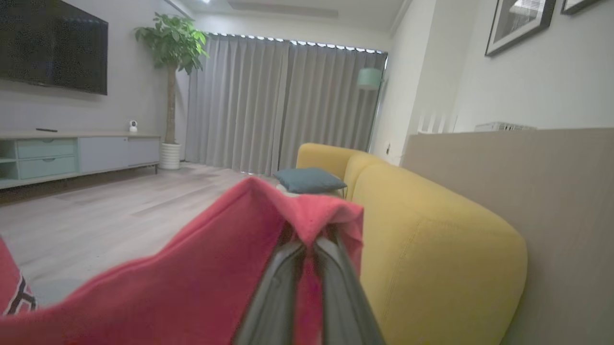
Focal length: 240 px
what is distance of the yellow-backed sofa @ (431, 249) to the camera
It's 0.511 m away.
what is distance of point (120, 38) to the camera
It's 2.482 m away.
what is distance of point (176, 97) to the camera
It's 3.493 m away.
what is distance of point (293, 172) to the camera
It's 1.950 m away.
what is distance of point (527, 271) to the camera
It's 0.536 m away.
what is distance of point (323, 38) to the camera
It's 3.431 m away.
